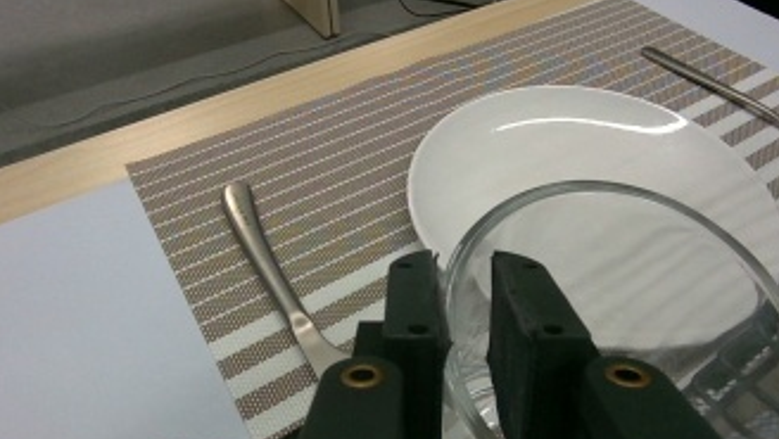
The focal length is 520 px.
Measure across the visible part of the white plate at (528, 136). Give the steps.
Actual size ≈ 20.1 cm
Edge pixels: (410, 170), (766, 188)
Apparent size = √((766 - 410)² + (188 - 170)²) = 356 px
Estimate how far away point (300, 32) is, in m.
1.754
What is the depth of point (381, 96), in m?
0.368
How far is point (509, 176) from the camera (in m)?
0.307
